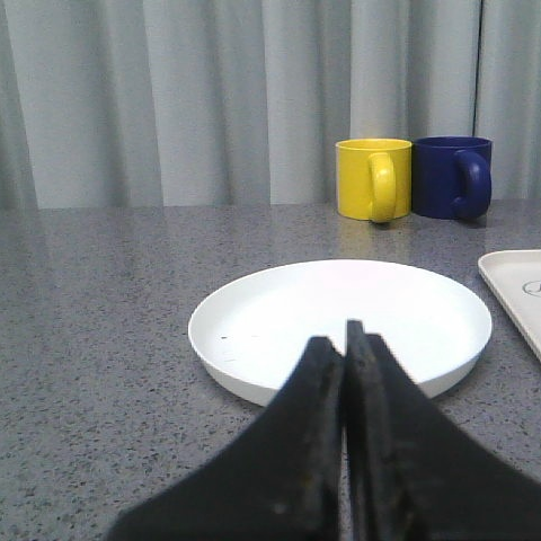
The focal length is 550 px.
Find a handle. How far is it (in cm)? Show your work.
Location: (468, 207)
Edge pixels: (471, 151), (471, 219)
Size in pixels = 219 - 151 = 68 px
Physical size ≈ 7.1 cm
Distance = focal length · physical size / size in pixels = 550 · 7.1 / 68 = 57.4 cm
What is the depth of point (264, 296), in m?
0.41
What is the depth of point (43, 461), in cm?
25.2
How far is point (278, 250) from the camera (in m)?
0.53
